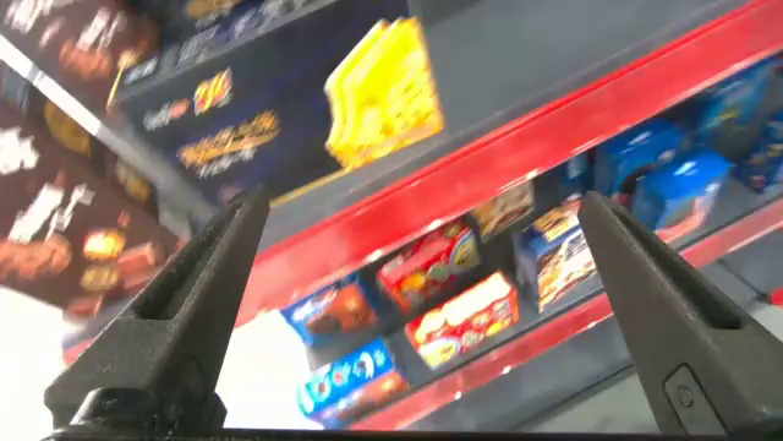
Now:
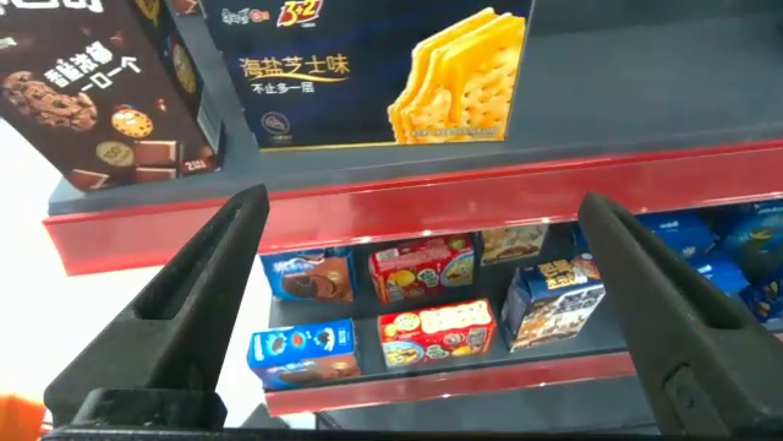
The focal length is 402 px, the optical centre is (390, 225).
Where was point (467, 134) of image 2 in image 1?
[406, 138]
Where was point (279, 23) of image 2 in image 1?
[197, 112]
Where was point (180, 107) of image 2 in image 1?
[141, 215]
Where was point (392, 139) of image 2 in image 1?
[339, 168]
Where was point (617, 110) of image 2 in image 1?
[536, 62]
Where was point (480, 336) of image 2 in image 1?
[505, 308]
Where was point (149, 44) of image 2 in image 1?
[90, 173]
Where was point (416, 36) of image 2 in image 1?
[323, 73]
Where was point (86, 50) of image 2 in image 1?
[36, 201]
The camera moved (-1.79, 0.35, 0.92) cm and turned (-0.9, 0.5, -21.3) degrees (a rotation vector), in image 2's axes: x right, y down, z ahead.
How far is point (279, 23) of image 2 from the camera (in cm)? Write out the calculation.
In image 1: (197, 112)
Lens distortion: small
With the camera's turn undone = (197, 112) rotated by (0.9, -0.5, 21.3) degrees = (248, 41)
Disparity in x = 248 - 279 = -31 px
Pixels from centre = 248 - 390 = -142 px
Depth = (focal length · move right - pixels from centre · move ahead) / disparity = (402 · (-1.79) - (-142) · 0.92) / (-31) = (-719.58 - (-130.64)) / (-31) = -588.94 / (-31) = 19.0 cm
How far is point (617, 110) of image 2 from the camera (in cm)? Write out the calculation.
In image 1: (536, 62)
Lens distortion: small
With the camera's turn undone = (536, 62) rotated by (0.9, -0.5, 21.3) degrees = (583, 119)
Disparity in x = 583 - 617 = -34 px
Pixels from centre = 583 - 390 = 193 px
Depth = (focal length · move right - pixels from centre · move ahead) / disparity = (402 · (-1.79) - 193 · 0.92) / (-34) = (-719.58 - 177.56) / (-34) = -897.14 / (-34) = 26.4 cm
